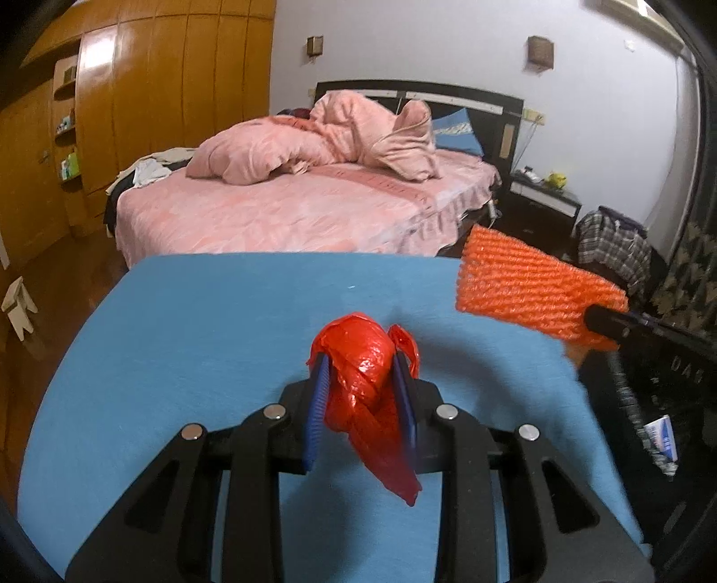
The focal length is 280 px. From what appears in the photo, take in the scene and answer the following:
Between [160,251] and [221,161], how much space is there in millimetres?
456

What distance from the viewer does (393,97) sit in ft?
6.145

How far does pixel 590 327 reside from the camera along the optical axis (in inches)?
5.21

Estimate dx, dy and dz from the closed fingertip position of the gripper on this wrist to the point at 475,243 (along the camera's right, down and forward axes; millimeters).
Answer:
(77, -69, 42)

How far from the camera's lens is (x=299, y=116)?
1455 mm

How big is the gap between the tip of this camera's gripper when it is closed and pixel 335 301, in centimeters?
16.6

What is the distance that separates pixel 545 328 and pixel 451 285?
7.40 inches

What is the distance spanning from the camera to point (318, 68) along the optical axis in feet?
6.984

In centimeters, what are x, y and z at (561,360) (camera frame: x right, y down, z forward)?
(22.7, 7.4, 24.5)

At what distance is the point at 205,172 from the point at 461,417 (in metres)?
1.135

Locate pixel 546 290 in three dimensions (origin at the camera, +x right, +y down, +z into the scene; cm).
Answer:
(12.2, -0.3, 15.1)

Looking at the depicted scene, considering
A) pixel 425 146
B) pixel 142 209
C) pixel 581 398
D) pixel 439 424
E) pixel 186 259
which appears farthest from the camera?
pixel 425 146

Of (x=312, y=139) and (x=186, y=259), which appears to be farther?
(x=312, y=139)

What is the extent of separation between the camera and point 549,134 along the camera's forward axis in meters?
1.370

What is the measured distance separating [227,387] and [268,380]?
0.117 ft

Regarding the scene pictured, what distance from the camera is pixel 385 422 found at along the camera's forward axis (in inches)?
3.99

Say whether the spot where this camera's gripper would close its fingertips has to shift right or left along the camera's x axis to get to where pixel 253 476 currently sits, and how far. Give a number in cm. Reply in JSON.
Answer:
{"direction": "left", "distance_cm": 2.4}

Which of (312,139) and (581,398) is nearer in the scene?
(581,398)

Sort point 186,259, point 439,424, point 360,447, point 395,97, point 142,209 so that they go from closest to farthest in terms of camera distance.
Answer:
point 439,424
point 360,447
point 186,259
point 142,209
point 395,97

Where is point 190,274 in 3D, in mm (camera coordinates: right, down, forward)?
(-228, -27, 319)

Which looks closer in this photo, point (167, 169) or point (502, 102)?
point (167, 169)

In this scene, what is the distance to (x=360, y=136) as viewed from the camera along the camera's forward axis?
0.979m

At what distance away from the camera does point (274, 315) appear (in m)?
0.270

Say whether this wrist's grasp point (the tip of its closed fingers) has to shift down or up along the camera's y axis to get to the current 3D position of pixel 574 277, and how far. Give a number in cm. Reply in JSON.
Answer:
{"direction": "up", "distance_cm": 4.7}

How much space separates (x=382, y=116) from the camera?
3.282 ft

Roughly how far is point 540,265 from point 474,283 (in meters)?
0.054

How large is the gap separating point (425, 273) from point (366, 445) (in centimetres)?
27.5
